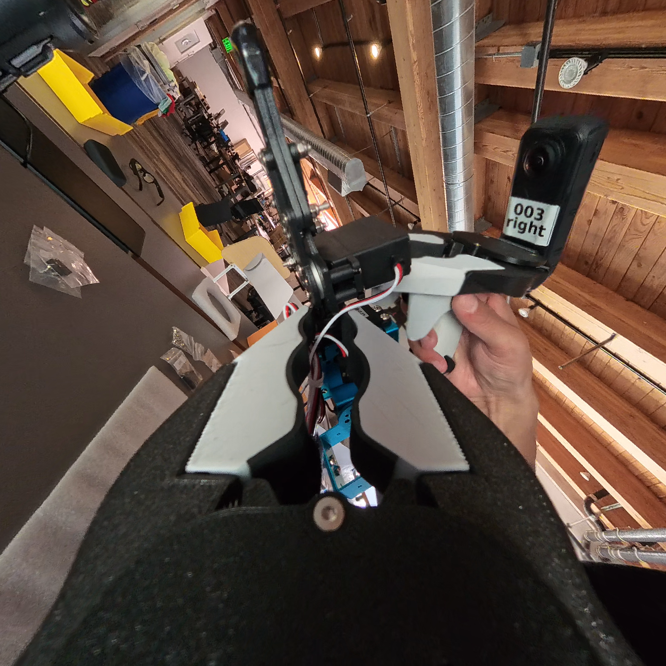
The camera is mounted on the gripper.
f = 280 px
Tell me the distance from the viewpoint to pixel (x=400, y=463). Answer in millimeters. Depth: 65 millimeters.
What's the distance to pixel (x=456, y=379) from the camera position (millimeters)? Somewhere near 230 millimeters.
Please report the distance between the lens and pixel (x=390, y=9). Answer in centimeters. Around 207.0 centimeters.
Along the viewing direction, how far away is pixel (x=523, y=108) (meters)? 2.281 meters from the camera.
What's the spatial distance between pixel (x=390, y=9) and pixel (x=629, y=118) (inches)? Best guess: 70.8 inches.
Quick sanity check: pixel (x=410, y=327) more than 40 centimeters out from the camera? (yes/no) No
